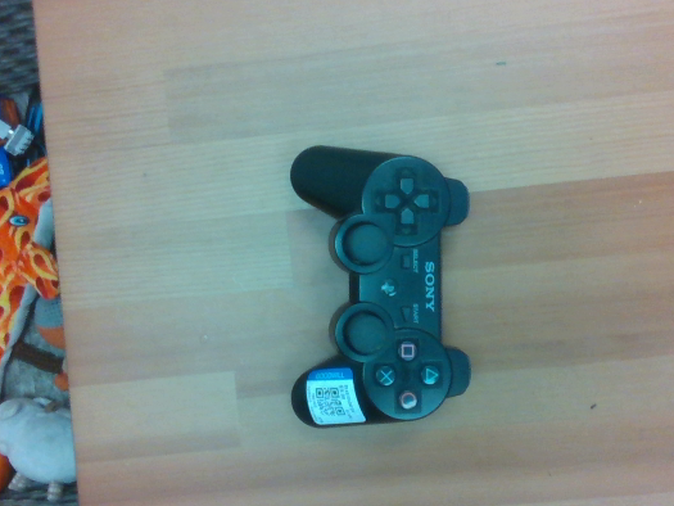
- gamepad position in the image: (379,322)
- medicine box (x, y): can't see any medicine box
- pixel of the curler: no curler in view
